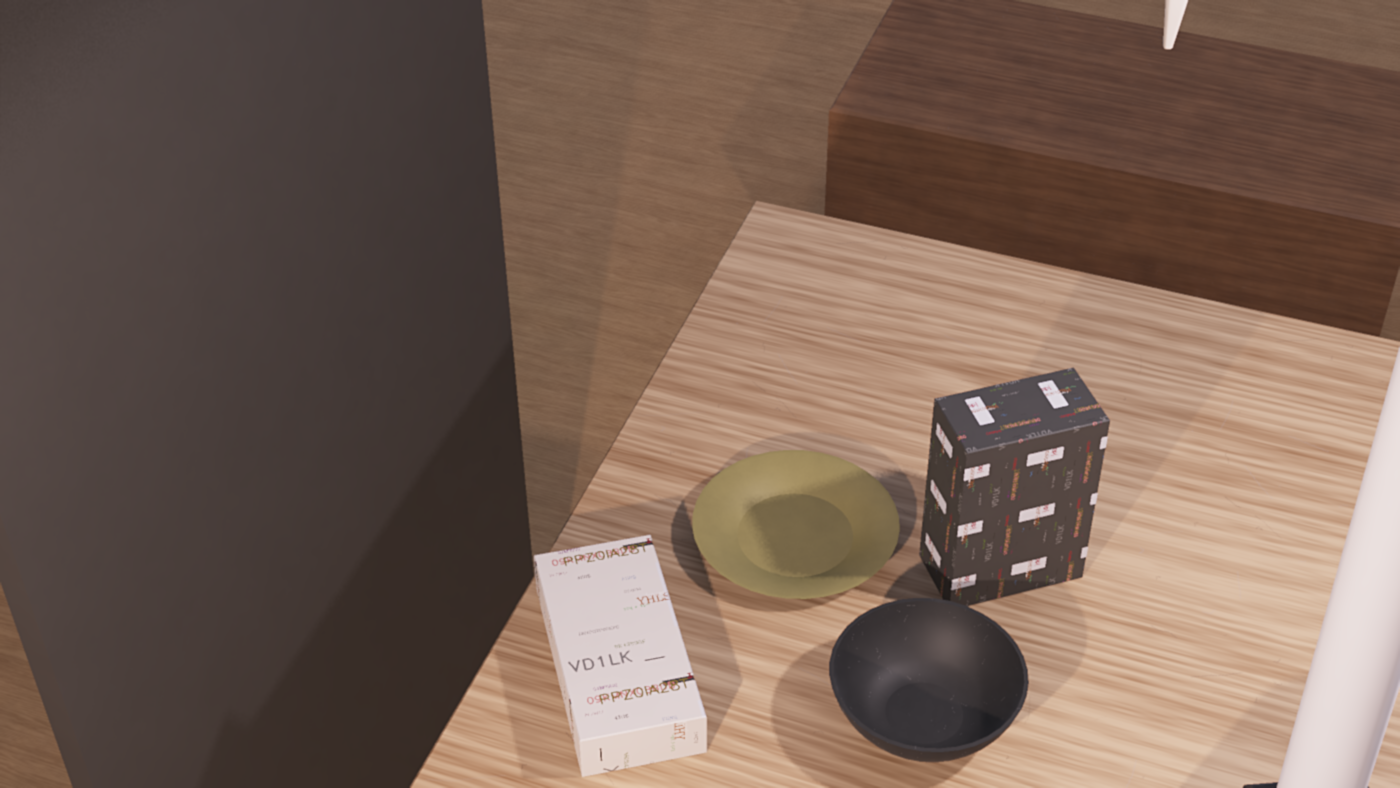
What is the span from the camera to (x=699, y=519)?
1.51m

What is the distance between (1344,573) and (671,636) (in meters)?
0.50

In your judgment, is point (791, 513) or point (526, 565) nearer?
point (791, 513)

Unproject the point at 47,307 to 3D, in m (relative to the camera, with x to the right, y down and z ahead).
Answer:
(-0.414, -0.055, 1.288)

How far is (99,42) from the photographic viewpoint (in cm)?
127.4

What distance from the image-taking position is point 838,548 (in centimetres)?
150.2

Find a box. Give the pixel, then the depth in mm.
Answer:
(619,656), 1381 mm

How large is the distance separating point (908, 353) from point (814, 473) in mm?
175

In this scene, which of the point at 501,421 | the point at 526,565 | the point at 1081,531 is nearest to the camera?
the point at 1081,531

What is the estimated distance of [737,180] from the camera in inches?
126.02

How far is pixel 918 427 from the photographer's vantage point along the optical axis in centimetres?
160.4

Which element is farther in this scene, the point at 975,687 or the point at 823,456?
the point at 823,456

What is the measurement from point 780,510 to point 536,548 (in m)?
1.12

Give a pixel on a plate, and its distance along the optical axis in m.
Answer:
[795,524], 1.521 m

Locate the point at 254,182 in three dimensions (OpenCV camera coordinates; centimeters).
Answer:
(-32.9, -15.6, 149.9)

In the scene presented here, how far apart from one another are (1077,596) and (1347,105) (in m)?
1.47

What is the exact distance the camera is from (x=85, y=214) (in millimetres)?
1303

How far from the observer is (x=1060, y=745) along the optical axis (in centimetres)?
137.1

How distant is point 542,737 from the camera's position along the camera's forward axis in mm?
1379
